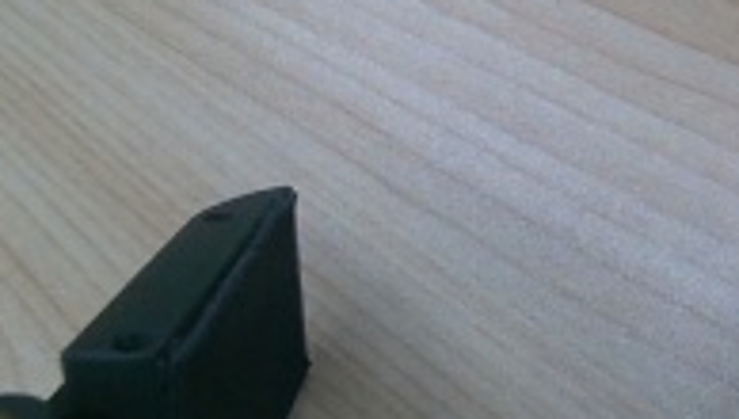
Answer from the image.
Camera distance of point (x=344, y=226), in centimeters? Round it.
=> About 12 centimeters from the camera.
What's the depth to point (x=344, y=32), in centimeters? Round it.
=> Estimated at 13 centimeters.
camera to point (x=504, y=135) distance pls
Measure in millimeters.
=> That's 119 millimeters.
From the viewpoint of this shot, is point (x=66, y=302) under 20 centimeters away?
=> yep
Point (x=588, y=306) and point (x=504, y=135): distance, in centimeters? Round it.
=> It's about 3 centimeters.
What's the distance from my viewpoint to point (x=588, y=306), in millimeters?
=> It's roughly 105 millimeters from the lens.
